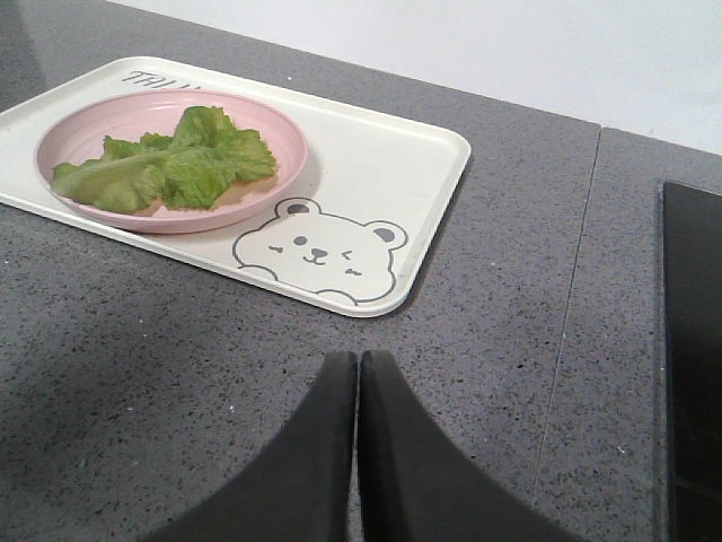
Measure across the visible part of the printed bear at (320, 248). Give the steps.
Real size: about 10.4 cm
Edges: (255, 230), (392, 269)
Size in pixels = sqrt((392 - 255)^2 + (269 - 230)^2) = 142 px
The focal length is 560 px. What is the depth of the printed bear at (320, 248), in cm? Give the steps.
Depth = focal length * real size / size in pixels = 560 * 10.4 / 142 = 41.0 cm
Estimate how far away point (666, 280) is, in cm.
41.4
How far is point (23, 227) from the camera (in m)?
0.389
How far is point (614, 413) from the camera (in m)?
0.315
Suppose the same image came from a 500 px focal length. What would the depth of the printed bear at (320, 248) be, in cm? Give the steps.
Depth = focal length * real size / size in pixels = 500 * 10.4 / 142 = 36.6 cm
